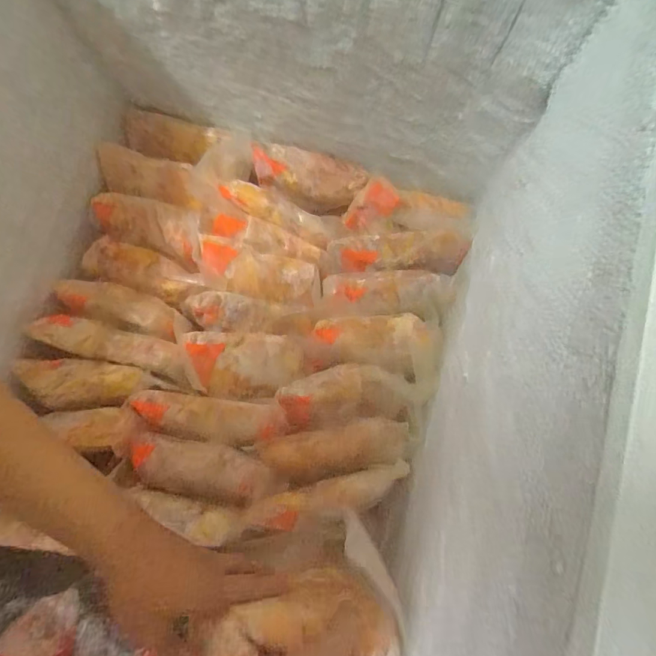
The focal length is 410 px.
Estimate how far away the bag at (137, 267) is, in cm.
57.5
